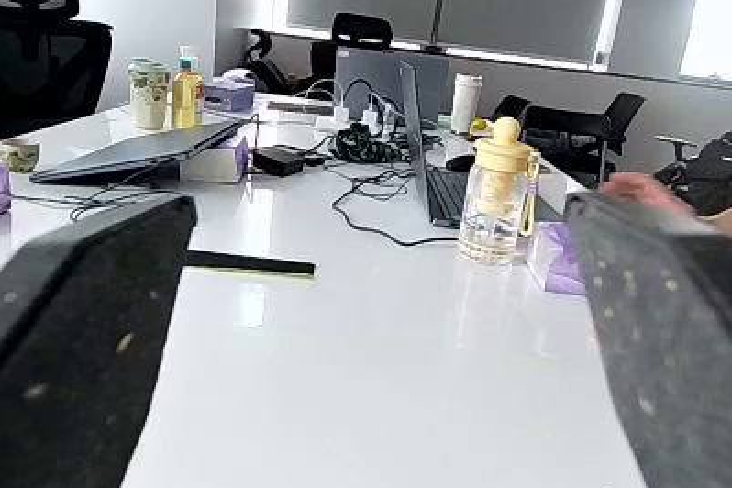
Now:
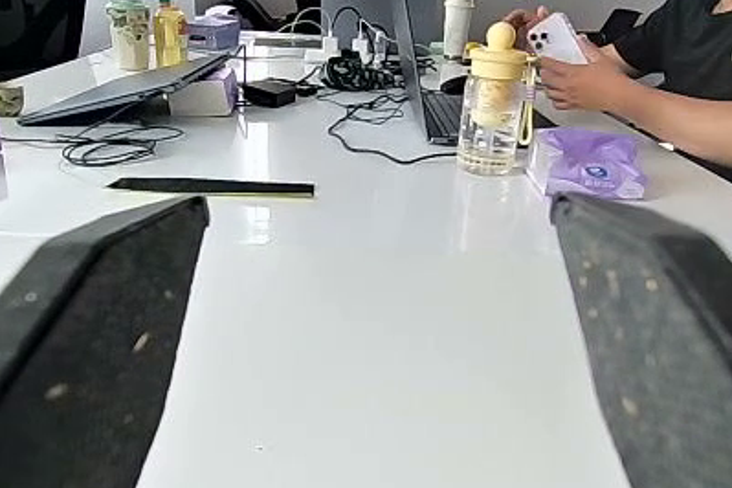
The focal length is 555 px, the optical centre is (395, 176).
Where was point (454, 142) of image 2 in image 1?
[455, 226]
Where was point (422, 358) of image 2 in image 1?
[410, 466]
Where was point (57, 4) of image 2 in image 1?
[82, 59]
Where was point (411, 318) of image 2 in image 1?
[402, 418]
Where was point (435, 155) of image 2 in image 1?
[437, 238]
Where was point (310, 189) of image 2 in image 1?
[310, 269]
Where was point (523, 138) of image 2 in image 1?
[525, 229]
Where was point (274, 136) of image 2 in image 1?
[278, 207]
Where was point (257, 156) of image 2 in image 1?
[260, 228]
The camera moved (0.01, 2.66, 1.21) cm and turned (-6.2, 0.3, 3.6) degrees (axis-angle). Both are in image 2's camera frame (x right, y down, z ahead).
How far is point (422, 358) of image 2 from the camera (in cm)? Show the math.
In image 1: (410, 466)
Lens distortion: small
Without the rotation = (410, 466) rotated by (6.2, -0.3, -3.6) degrees = (422, 392)
Parallax in y = 392 − 358 = 34 px
Pixels from centre = 392 − 176 = 216 px
Depth = (focal length × move down − pixels from centre × move ahead) / parallax = (555 × 2.66 − 216 × 1.21) / 34 = (1476.3 − 261.36) / 34 = 1214.94 / 34 = 35.7 cm
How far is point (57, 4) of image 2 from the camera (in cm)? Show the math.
In image 1: (82, 59)
Lens distortion: small
Without the rotation = (82, 59) rotated by (6.2, -0.3, -3.6) degrees = (61, 15)
Parallax in y = 15 − 4 = 11 px
Pixels from centre = 15 − 176 = -161 px
Depth = (focal length × move down − pixels from centre × move ahead) / parallax = (555 × 2.66 − (-161) × 1.21) / 11 = (1476.3 − (-194.81)) / 11 = 1671.11 / 11 = 151.9 cm
